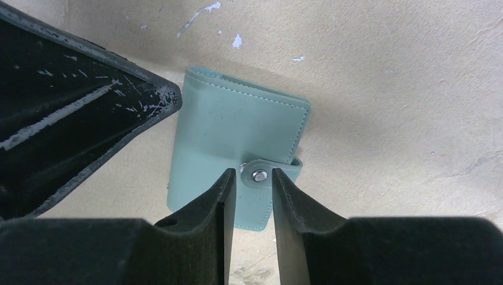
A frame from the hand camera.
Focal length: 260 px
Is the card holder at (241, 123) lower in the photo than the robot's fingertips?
no

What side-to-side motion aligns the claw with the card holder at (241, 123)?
left 0.3 inches

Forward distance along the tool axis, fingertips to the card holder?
0.9 inches

